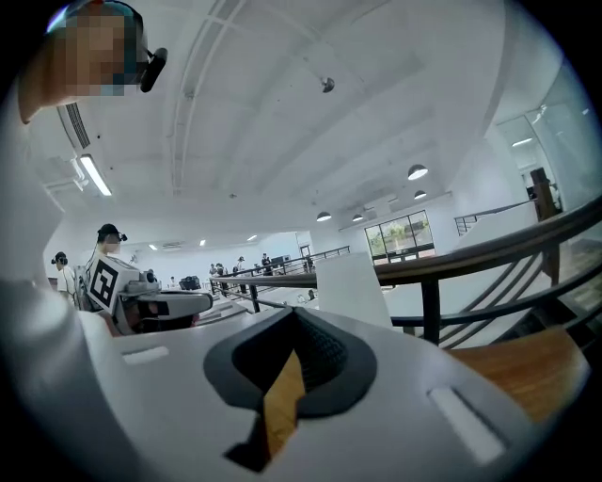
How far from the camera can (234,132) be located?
2.284m

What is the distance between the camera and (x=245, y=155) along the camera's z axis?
115.58 inches

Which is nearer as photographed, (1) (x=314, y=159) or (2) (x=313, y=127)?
(2) (x=313, y=127)

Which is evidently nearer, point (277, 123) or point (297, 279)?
point (297, 279)

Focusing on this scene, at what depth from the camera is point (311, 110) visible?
2.193 meters

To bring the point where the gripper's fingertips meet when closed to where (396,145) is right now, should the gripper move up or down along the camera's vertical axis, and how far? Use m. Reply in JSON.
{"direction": "up", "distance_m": 2.671}

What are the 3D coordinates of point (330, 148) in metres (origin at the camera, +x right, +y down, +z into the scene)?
(0.799, -2.320, 3.227)

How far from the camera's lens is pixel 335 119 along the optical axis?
7.928 ft

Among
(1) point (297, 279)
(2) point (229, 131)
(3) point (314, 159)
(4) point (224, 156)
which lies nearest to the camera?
(1) point (297, 279)

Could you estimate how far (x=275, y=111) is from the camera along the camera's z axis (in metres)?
2.093

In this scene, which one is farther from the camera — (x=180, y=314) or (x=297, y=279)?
(x=297, y=279)

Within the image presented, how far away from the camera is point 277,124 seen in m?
2.379

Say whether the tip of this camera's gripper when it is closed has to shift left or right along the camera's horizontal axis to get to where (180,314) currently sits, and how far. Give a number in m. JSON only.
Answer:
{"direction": "left", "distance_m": 0.157}

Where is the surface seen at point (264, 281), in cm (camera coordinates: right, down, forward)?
(-27.2, 33.0, 107.4)

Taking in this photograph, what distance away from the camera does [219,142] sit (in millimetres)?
2376

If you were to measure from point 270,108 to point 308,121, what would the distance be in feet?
2.698

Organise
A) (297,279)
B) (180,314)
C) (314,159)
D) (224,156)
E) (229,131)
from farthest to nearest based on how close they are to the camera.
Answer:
(314,159), (224,156), (229,131), (297,279), (180,314)

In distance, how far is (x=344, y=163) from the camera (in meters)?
3.797

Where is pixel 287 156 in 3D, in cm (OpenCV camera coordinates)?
(-30.2, -207.5, 328.1)

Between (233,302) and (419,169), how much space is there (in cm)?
422.1

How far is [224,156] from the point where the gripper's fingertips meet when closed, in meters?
3.691

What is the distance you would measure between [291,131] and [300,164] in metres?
1.082

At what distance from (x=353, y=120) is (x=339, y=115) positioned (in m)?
0.366

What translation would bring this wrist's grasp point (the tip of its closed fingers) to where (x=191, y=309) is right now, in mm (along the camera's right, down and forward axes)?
(-147, 47, 56)

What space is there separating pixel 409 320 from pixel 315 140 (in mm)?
3649

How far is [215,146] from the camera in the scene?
7.954 feet

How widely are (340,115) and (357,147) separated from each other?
1.158 meters
